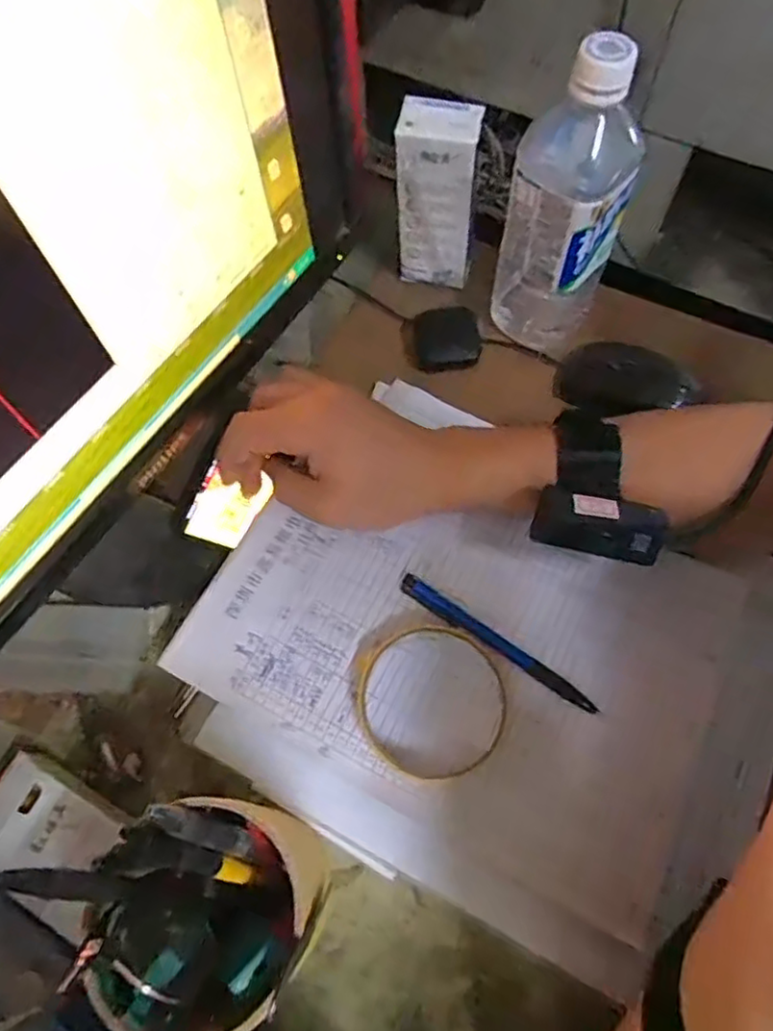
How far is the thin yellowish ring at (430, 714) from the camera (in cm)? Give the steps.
Edge pixels: (421, 619), (421, 783)
Real size ≈ 9.3 cm
Size in the image = 783 - 619 = 164 px
Focal length ≈ 640 px
Distance from the camera = focal length · real size / size in the image = 640 · 9.3 / 164 = 36.3 cm
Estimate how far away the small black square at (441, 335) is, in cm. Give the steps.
Edge pixels: (408, 340), (482, 340)
Real size ≈ 5.6 cm
Size in the image = 482 - 408 = 74 px
Distance from the camera = focal length · real size / size in the image = 640 · 5.6 / 74 = 48.4 cm
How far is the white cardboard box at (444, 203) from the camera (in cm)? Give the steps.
Edge pixels: (441, 100), (422, 284)
Real size ≈ 13.6 cm
Size in the image = √((441 - 422)² + (284 - 100)²) = 185 px
Distance from the camera = focal length · real size / size in the image = 640 · 13.6 / 185 = 47.0 cm
